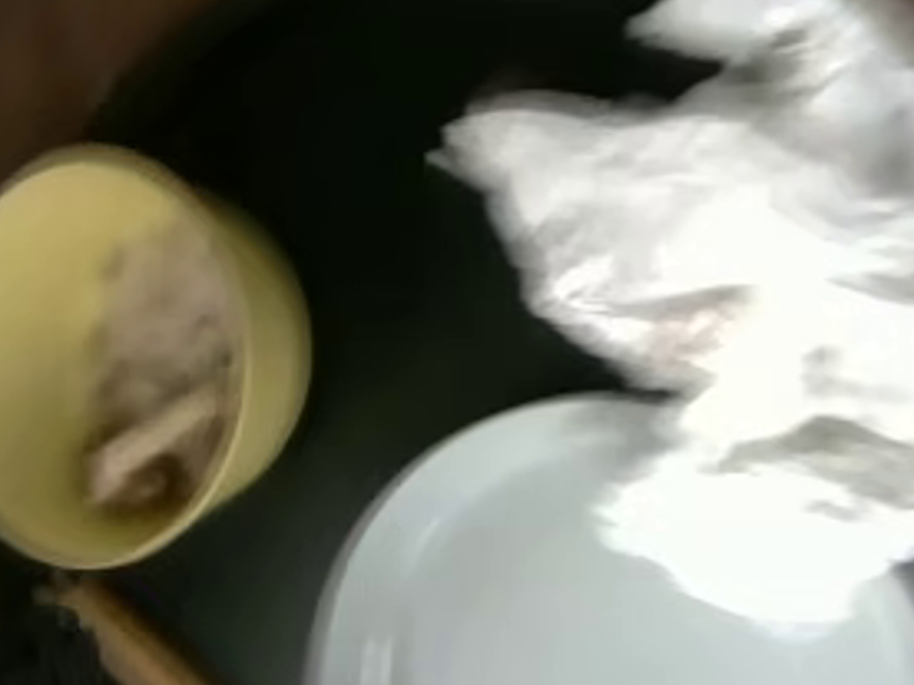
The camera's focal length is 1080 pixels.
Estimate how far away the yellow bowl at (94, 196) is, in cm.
33.5
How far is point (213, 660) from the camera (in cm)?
35.3
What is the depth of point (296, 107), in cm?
34.8
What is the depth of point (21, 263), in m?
0.345
